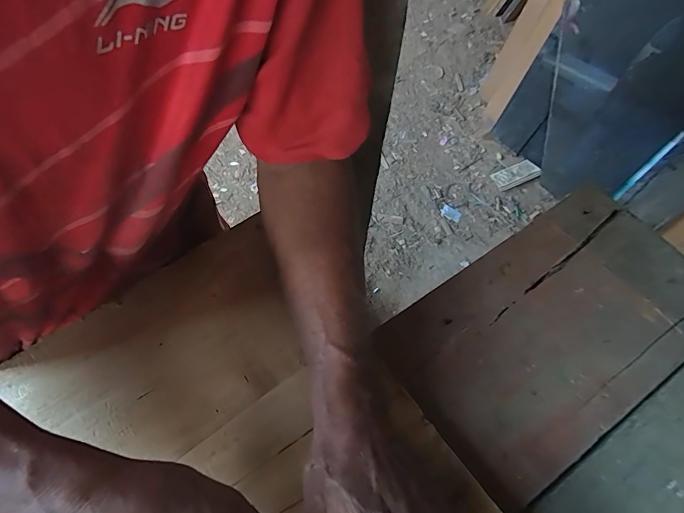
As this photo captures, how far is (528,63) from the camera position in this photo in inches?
60.25

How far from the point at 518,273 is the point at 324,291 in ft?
0.75

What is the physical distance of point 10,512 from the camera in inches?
7.17

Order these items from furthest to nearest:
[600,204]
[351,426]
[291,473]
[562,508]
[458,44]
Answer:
[458,44], [600,204], [562,508], [291,473], [351,426]

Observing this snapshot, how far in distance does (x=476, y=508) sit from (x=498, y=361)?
0.13 m

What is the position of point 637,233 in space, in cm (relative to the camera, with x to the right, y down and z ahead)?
(31.3, -2.5, 45.6)

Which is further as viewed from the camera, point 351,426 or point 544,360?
point 544,360

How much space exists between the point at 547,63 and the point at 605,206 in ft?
4.01

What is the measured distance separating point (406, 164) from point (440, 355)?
4.276 feet

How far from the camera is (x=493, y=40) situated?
1918mm

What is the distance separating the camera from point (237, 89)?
238mm

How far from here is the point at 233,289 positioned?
1.193 ft

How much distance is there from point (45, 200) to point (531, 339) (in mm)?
399

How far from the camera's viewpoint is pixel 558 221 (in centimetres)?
45.9

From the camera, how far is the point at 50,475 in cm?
18.8

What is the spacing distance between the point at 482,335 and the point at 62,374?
14.86 inches

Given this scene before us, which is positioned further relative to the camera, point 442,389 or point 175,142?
point 442,389

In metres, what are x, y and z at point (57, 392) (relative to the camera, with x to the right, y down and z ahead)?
(-0.236, 0.113, 0.310)

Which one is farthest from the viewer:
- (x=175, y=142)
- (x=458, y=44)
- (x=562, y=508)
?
(x=458, y=44)

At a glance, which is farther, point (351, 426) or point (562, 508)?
point (562, 508)

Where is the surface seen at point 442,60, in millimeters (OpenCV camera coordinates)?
(465, -922, 1921)

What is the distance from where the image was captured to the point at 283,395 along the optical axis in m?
0.32

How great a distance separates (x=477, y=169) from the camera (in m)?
1.60
